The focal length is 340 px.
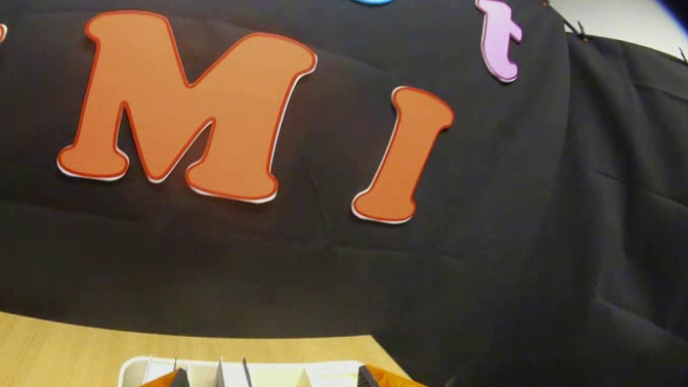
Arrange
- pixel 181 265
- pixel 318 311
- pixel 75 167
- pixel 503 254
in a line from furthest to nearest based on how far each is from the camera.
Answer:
1. pixel 503 254
2. pixel 318 311
3. pixel 181 265
4. pixel 75 167

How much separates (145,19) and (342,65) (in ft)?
1.036

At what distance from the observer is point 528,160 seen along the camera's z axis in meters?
0.839

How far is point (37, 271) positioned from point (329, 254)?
1.907 feet

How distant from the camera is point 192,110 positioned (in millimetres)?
425

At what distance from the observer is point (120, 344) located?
0.468 meters

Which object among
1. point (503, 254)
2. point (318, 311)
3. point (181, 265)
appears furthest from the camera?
point (503, 254)

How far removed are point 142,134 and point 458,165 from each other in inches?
24.30

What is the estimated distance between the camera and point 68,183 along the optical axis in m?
0.376

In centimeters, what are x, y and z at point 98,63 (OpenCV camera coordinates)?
(-32.5, -23.1, 33.9)

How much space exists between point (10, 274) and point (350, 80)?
763 mm

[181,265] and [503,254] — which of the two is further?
[503,254]

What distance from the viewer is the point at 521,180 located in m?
0.846

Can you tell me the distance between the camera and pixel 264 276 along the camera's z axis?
1.927 feet

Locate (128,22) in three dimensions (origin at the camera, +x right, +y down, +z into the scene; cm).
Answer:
(-27.9, -30.2, 33.8)

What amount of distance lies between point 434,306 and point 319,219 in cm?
50.3

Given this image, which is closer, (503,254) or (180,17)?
(180,17)

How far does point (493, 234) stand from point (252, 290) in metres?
0.666

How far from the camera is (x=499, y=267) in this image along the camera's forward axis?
92.7 centimetres

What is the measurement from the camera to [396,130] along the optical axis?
59.6 cm

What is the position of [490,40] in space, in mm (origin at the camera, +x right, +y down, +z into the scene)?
(381, -424, 657)

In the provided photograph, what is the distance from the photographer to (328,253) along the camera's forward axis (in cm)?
62.7

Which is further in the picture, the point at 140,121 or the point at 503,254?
the point at 503,254
